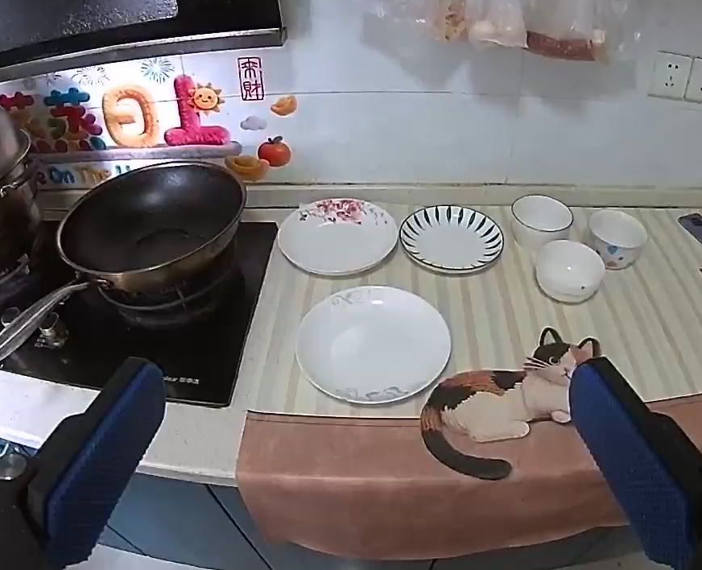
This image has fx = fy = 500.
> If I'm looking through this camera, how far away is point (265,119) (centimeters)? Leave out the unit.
83.7
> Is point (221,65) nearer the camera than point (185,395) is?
no
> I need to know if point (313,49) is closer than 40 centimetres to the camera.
no
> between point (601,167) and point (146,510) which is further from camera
point (601,167)
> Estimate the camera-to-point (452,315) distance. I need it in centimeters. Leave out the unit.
72.5
